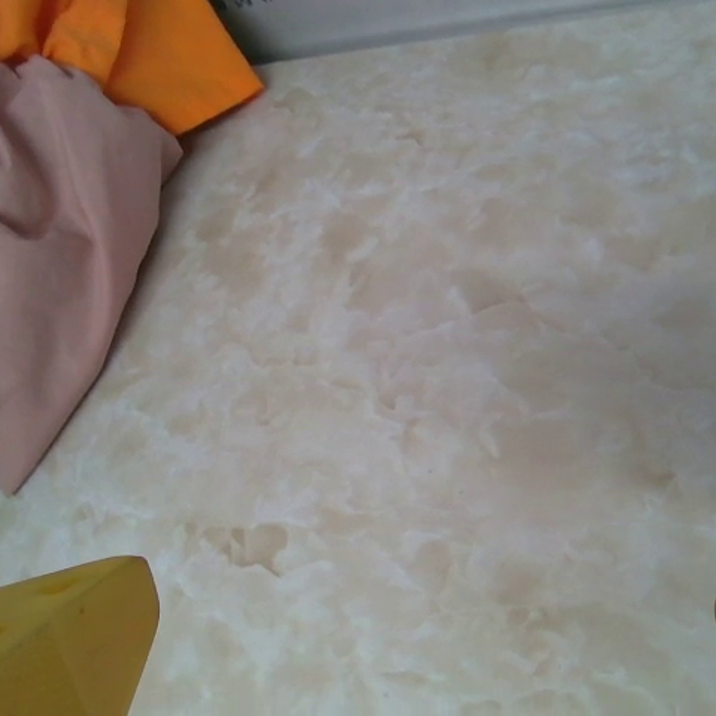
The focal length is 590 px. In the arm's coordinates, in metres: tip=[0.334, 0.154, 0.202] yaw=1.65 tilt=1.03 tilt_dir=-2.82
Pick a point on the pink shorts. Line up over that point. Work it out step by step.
Pink shorts: pixel (39, 252)
Spot straight below the gripper: (598, 661)
Error right in the picture ≈ -0.345 m
Error up in the picture ≈ 0.266 m
Picture right, in the arm's axes = (cos(yaw), sin(yaw)) = (cos(1.65), sin(1.65)) = (-0.079, 0.997)
Picture up, in the arm's axes = (-sin(yaw), cos(yaw)) = (-0.997, -0.079)
Move = error right * picture right + error up * picture up = -0.345 * (-0.079, 0.997) + 0.266 * (-0.997, -0.079) = (-0.238, -0.365) m
Target = tip + move = (0.334, 0.154) + (-0.238, -0.365) = (0.096, -0.211) m
Length of the move = sqrt((-0.238)^2 + (-0.365)^2) = 0.436 m
Lined up before moving (within 0.02 m)? 0.436 >= 0.02, so no
